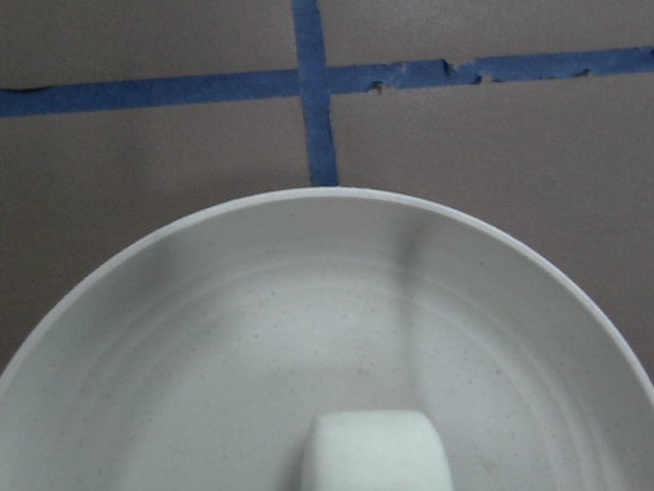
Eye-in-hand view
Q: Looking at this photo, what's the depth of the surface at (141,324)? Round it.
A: Roughly 15 centimeters from the viewpoint.
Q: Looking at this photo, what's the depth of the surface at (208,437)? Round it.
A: Roughly 16 centimeters from the viewpoint.
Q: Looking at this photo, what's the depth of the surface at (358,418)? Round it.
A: Roughly 14 centimeters from the viewpoint.
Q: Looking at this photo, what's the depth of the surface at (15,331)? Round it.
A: Roughly 16 centimeters from the viewpoint.
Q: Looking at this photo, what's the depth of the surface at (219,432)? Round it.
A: Roughly 16 centimeters from the viewpoint.
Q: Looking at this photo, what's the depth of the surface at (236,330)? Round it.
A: Roughly 16 centimeters from the viewpoint.
